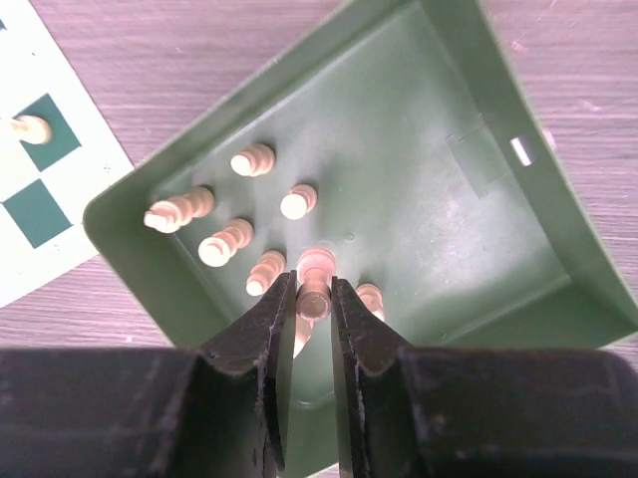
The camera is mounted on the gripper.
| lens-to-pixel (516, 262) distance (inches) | 9 |
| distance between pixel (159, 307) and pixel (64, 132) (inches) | 5 |
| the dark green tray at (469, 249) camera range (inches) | 9 |
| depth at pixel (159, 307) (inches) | 8 |
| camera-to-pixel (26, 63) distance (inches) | 9 |
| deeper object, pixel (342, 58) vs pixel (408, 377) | pixel (342, 58) |
